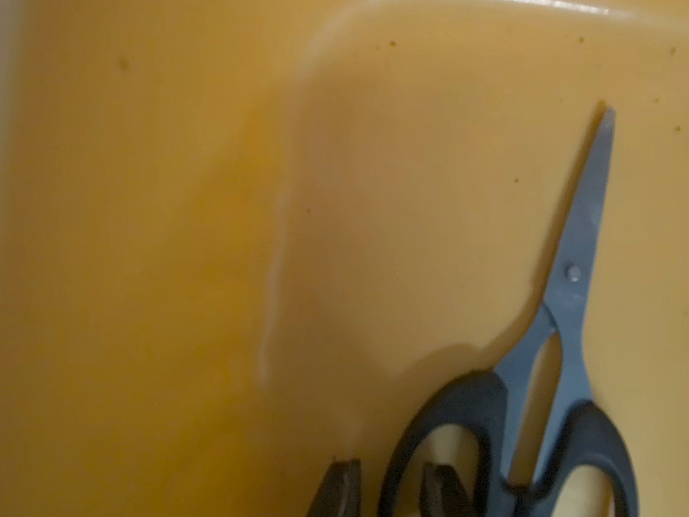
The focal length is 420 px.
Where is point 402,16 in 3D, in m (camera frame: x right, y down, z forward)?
(0.014, -0.055, 0.099)

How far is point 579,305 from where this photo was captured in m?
0.095

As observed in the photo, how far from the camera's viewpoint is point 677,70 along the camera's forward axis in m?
0.096

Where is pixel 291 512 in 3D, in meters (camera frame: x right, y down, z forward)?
(-0.011, 0.054, 0.099)

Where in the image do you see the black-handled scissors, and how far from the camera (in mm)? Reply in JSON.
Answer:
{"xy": [572, 280], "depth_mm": 95}

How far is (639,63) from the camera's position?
97mm

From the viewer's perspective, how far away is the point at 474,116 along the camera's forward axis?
9.9 cm

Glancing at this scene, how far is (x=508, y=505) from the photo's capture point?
9.4cm

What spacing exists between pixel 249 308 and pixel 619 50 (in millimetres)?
108

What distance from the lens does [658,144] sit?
3.84 inches

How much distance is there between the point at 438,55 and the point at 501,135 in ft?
0.079

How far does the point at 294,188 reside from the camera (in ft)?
0.316

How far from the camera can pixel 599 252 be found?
0.095m

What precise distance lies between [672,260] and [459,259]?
2.09 inches

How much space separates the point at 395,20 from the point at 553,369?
0.087 metres
